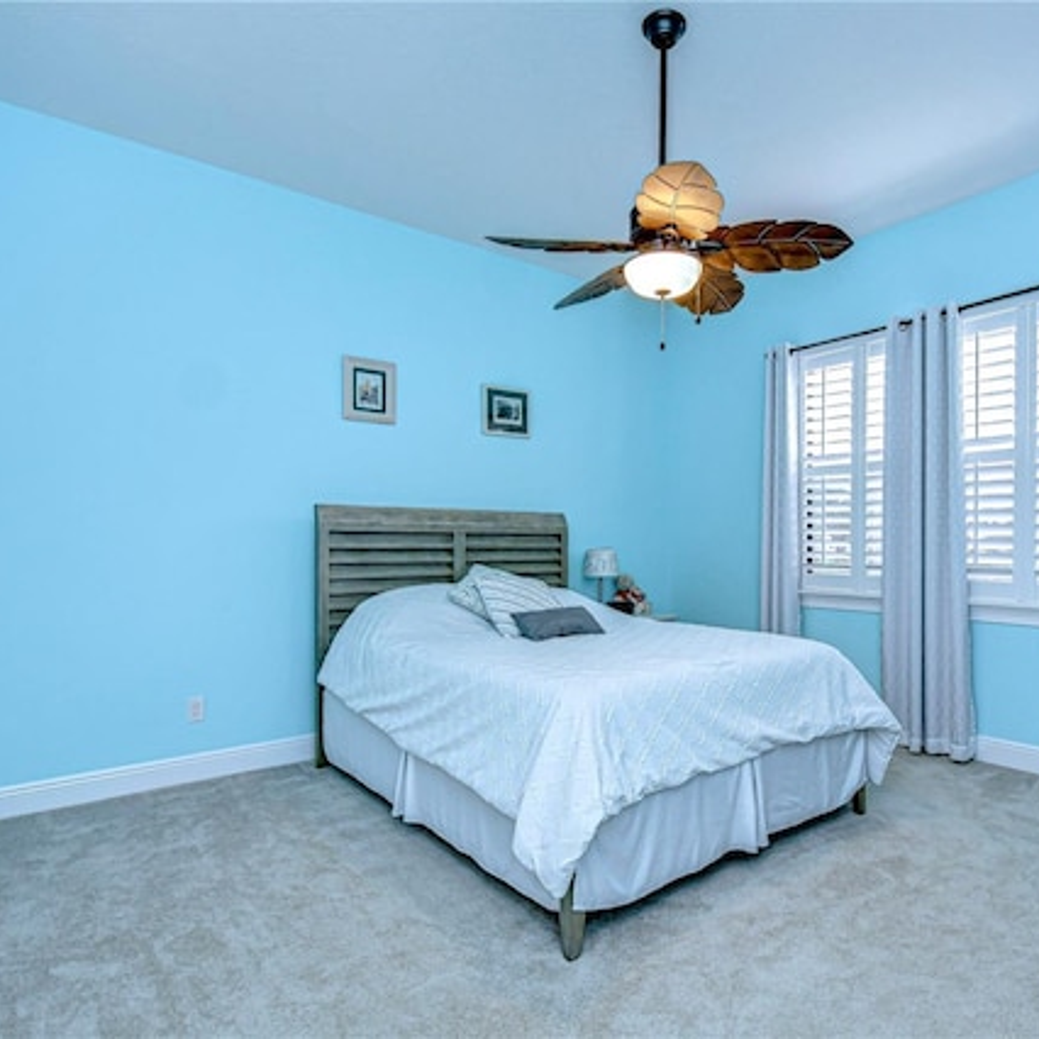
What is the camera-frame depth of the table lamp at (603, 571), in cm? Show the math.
Edge pixels: (600, 547), (600, 602)
Physical span parallel to the image plane ≈ 33.6 cm
Apparent span = 602 - 547 = 55 px
Focal length ≈ 740 px
Distance from the camera = focal length · physical span / apparent span = 740 · 33.6 / 55 = 452.1 cm
